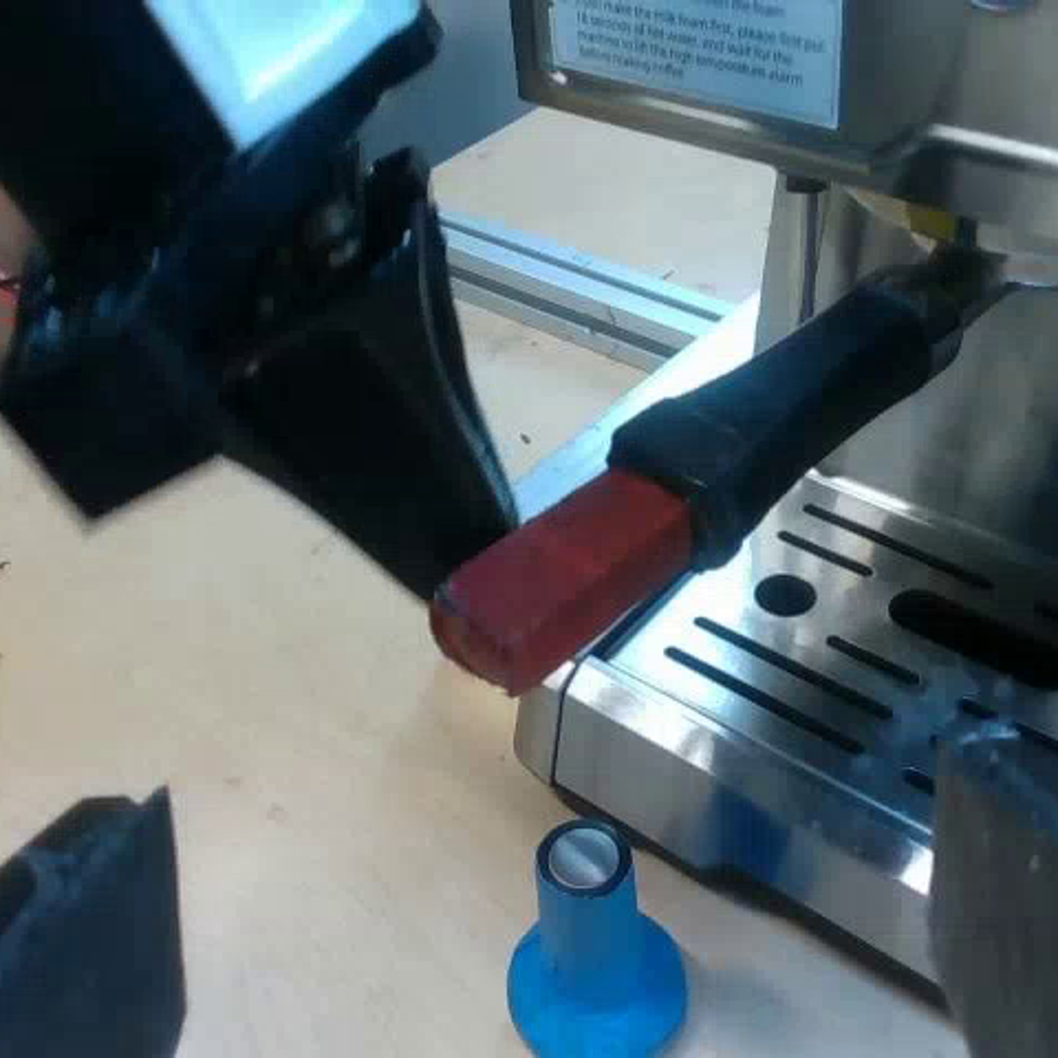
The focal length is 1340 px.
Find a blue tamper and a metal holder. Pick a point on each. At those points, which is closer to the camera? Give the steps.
Blue tamper: at (589, 948), depth ~ 34.7 cm
Metal holder: at (968, 276), depth ~ 28.8 cm
Comparison: 28.8 < 34.7
Closer to the camera: metal holder
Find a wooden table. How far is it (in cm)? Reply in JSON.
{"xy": [197, 660], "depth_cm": 50.6}
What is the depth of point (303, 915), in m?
0.42
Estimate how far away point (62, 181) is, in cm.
19.0
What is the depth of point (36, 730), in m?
0.49
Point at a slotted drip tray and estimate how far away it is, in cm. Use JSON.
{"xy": [858, 684], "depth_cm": 39.0}
